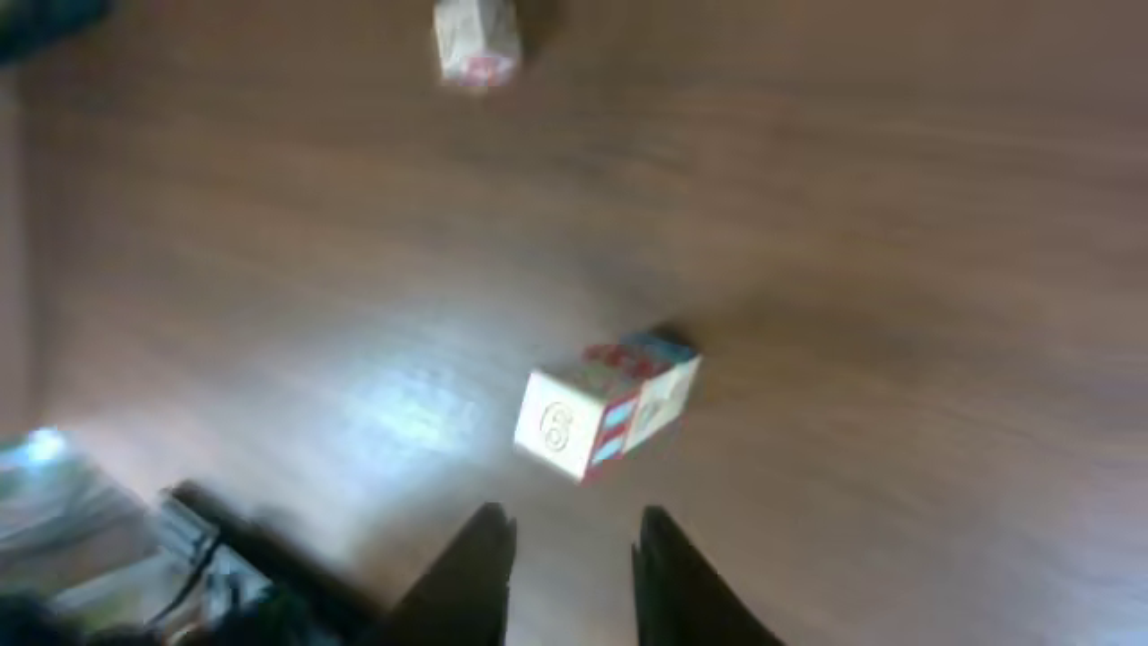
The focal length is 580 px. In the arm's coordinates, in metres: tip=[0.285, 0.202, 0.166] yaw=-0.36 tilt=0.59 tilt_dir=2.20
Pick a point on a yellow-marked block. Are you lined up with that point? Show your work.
Yellow-marked block: pixel (607, 404)
Going straight down, the gripper lands at: (772, 363)
Gap right in the picture ~ -0.036 m
Gap up in the picture ~ -0.004 m
Picture right, in the arm's axes = (cos(yaw), sin(yaw)) = (cos(-0.36), sin(-0.36)) = (0.936, -0.352)
Picture up, in the arm's axes = (-sin(yaw), cos(yaw)) = (0.352, 0.936)
Move = gap right * picture right + gap up * picture up = -0.036 * (0.936, -0.352) + (-0.004) * (0.352, 0.936) = (-0.035, 0.009) m
Goal = tip + move = (0.285, 0.202) + (-0.035, 0.009) = (0.250, 0.211) m
Length of the move = sqrt((-0.035)**2 + 0.009**2) = 0.036 m
Lined up (within 0.02 m)? 0.036 >= 0.02, so no
